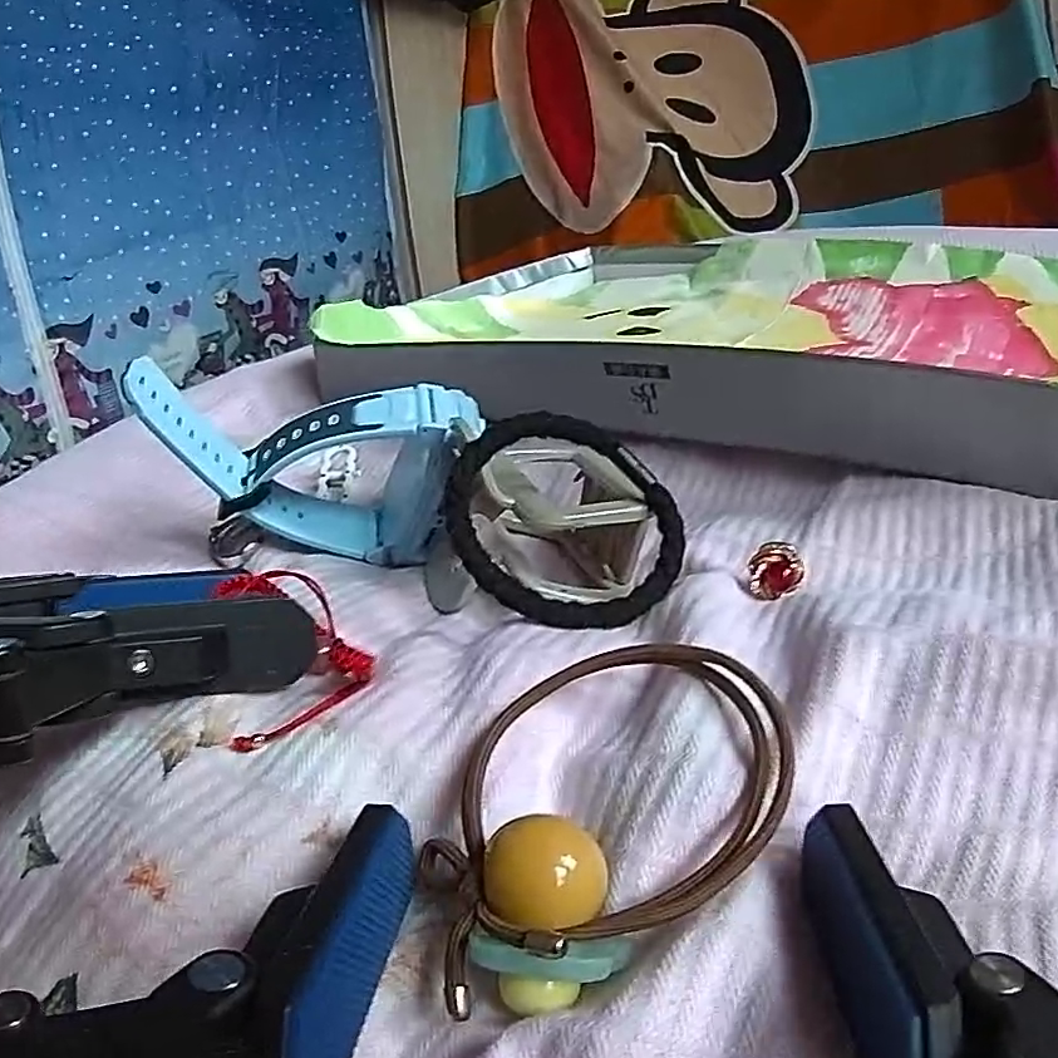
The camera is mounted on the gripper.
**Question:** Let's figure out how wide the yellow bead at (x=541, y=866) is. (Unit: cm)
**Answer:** approximately 1.7 cm

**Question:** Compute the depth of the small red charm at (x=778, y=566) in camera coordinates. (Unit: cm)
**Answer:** approximately 18.3 cm

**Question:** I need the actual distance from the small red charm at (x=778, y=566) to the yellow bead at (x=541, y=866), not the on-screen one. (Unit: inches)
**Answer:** approximately 4.3 in

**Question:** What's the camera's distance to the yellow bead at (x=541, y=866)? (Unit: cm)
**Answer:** approximately 9.9 cm

